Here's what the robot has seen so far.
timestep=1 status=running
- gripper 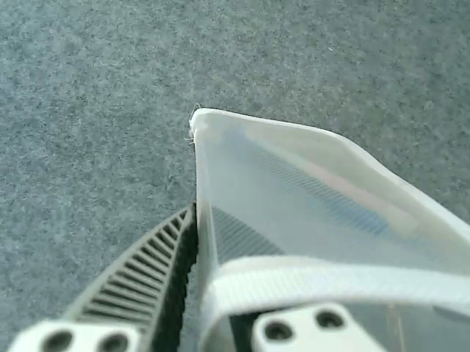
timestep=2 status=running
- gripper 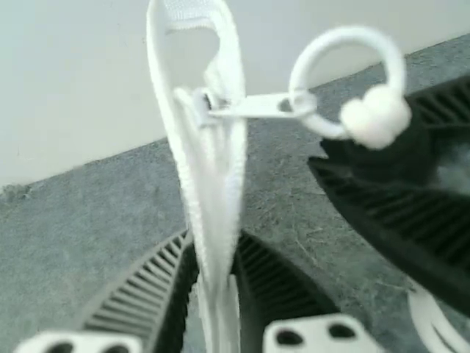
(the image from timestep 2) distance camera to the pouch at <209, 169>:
12.4 centimeters
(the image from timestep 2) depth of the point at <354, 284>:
22.6 centimeters
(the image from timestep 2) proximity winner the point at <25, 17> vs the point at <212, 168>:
The point at <212, 168>
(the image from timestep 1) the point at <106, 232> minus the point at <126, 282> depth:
14.5 centimeters
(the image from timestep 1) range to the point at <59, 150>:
24.4 centimeters
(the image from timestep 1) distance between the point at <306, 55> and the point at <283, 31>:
2.8 centimeters
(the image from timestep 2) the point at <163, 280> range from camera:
9.8 centimeters
